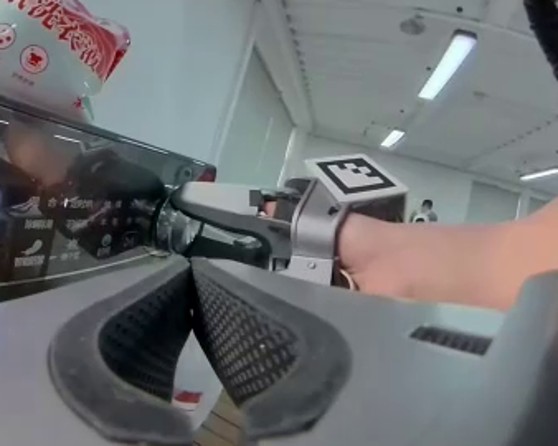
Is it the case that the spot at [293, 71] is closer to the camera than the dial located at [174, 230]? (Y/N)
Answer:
N.
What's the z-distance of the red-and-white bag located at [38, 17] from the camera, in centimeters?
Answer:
8.4
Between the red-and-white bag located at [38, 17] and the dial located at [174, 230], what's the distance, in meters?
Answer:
0.220
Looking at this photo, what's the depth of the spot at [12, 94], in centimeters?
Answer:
9.6
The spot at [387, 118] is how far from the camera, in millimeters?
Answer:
4227
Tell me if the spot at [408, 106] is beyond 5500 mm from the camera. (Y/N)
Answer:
N.
